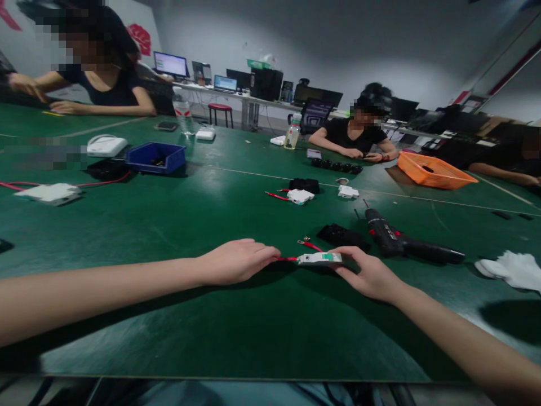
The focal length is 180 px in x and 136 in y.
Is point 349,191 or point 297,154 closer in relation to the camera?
point 349,191

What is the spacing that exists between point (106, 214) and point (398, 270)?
64.3 centimetres

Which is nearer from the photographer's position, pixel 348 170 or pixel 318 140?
pixel 348 170

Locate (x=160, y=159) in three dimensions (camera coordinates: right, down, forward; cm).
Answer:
(-35.0, -18.7, 62.0)

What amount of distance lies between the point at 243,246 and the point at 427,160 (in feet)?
3.824

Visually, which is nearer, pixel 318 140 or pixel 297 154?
pixel 297 154

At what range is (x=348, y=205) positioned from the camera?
0.542 m

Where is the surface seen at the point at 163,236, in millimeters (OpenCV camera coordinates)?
(-206, 88, 370)

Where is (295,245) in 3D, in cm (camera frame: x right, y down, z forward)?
(5.6, 12.2, 37.6)

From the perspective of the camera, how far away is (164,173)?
547mm

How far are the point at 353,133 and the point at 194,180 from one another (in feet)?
3.553

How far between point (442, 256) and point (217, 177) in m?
0.665

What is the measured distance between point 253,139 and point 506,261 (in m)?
1.118

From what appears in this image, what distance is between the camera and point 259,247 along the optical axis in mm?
288

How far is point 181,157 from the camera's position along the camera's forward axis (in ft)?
2.006

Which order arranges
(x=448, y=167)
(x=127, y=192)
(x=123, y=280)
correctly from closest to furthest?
(x=123, y=280), (x=127, y=192), (x=448, y=167)

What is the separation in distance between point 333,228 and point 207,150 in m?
0.673

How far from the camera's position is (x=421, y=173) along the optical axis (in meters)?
0.752

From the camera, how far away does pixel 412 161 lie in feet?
2.704

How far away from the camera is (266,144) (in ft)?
3.097

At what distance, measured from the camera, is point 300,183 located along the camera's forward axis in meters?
0.577

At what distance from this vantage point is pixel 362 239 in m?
0.389

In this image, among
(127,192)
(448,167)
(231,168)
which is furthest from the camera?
(448,167)
